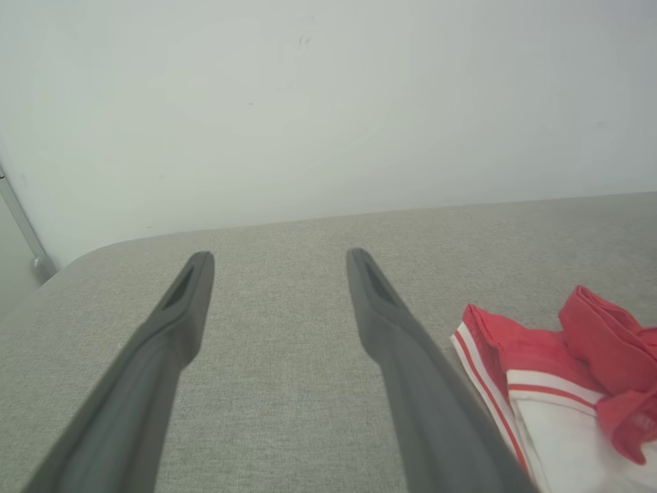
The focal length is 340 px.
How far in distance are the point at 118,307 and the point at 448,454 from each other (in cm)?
37.9

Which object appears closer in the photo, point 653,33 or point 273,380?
point 273,380

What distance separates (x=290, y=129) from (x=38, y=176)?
0.563 meters

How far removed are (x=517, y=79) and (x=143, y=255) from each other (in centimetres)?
68.8

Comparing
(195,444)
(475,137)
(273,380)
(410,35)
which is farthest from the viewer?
(475,137)

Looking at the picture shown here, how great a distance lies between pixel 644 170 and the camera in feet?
2.276

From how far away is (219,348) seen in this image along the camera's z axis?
28.0cm

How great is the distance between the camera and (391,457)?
0.206 metres

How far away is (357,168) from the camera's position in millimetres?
669

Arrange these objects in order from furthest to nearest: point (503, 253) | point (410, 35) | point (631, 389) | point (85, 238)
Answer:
point (85, 238)
point (410, 35)
point (503, 253)
point (631, 389)

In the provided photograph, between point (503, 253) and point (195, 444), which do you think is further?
point (503, 253)

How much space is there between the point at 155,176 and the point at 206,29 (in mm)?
301

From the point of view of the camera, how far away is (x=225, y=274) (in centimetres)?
38.0

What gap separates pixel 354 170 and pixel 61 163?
24.34 inches

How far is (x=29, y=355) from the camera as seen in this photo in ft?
0.957

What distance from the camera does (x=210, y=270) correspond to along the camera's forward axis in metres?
0.096

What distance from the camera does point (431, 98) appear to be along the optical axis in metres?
0.612

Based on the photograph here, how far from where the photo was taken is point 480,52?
0.579 meters

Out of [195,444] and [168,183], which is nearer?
[195,444]

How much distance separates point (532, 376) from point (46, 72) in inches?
33.19

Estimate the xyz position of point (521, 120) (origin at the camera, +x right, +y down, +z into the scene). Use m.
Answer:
(0.358, -0.234, 0.638)

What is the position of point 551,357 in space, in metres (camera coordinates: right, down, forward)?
(0.142, 0.070, 0.224)

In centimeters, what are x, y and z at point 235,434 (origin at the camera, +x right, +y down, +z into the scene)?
(-6.1, 12.5, 21.8)
